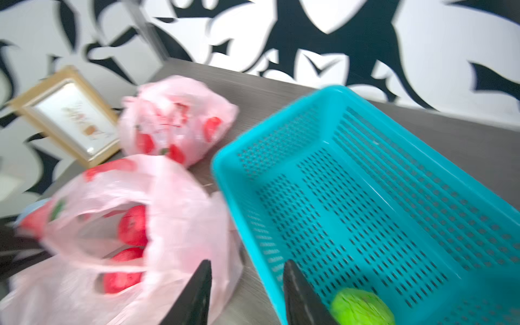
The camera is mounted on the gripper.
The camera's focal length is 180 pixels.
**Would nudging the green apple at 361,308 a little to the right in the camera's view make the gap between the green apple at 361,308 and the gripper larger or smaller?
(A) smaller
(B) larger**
(B) larger

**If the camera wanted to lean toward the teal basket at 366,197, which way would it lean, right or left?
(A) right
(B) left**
(A) right

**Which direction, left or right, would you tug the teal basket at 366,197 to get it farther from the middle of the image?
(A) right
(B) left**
(A) right

